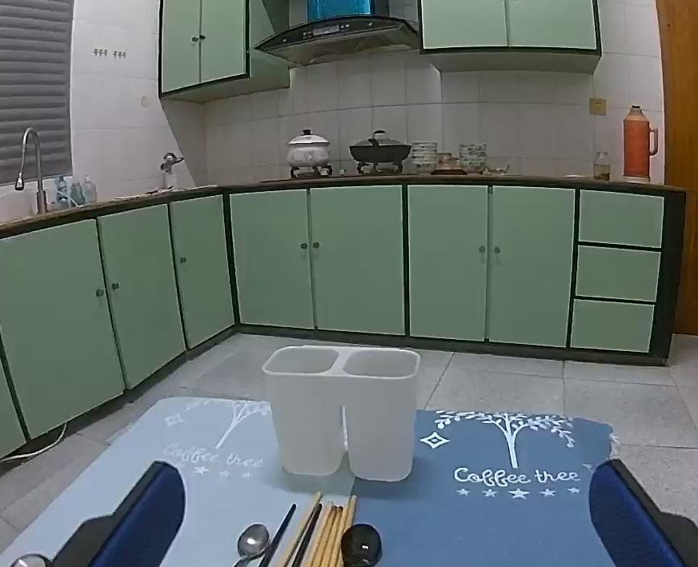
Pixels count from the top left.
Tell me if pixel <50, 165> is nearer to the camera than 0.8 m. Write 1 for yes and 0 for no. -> 0
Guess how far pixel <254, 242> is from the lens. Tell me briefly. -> About 2.43 m.
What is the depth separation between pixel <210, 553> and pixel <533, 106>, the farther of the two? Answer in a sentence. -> My estimate is 1.89 m.
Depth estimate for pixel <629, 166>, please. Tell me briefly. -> Approximately 1.83 m.
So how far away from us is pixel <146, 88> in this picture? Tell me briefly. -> 2.49 m, roughly.
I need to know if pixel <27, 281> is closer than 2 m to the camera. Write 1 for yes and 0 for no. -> 1
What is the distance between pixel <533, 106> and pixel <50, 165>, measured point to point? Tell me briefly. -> Best guess: 2.36 m.
